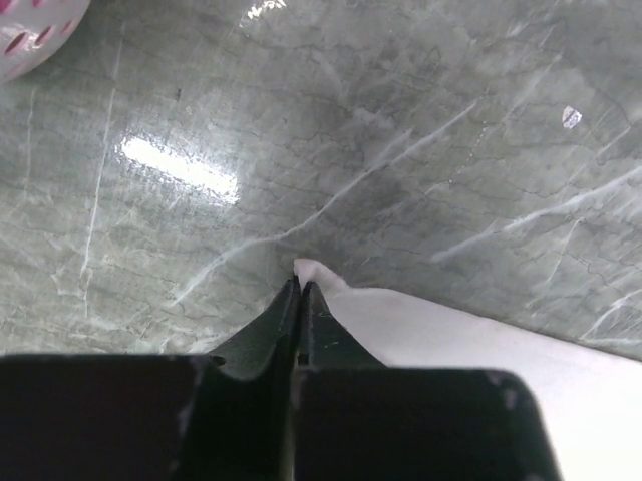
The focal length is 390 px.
| nearer to lens (the surface at (217, 285) / the surface at (427, 134)) | surface at (427, 134) |
| the surface at (217, 160) camera distance (centimeters) | 13.1 |
| range to the surface at (386, 293) (centimeters) | 15.6 |
| range to the surface at (474, 166) (centimeters) | 13.5 |
